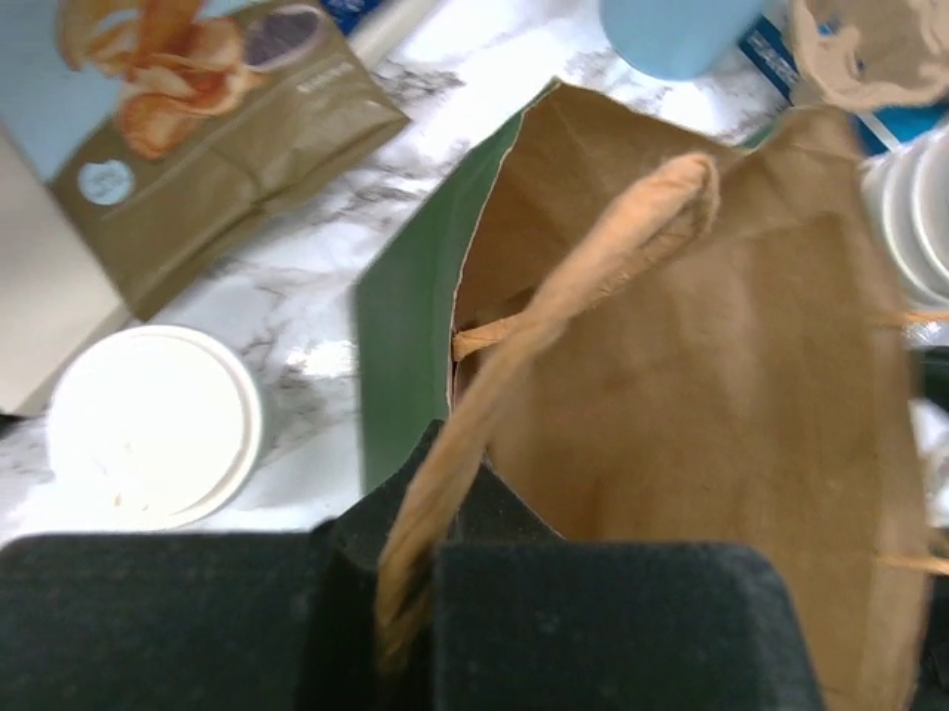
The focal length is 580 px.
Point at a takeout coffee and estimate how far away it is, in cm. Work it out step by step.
Pixel: (153, 427)
Edge pixels: (45, 428), (263, 428)
Size in the image = 263 - 45 = 218 px
Real size ≈ 8.8 cm
Depth = focal length · real size / size in the image = 580 · 8.8 / 218 = 23.4 cm
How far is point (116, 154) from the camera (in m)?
0.324
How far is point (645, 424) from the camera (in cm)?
24.2
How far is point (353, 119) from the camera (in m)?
0.329
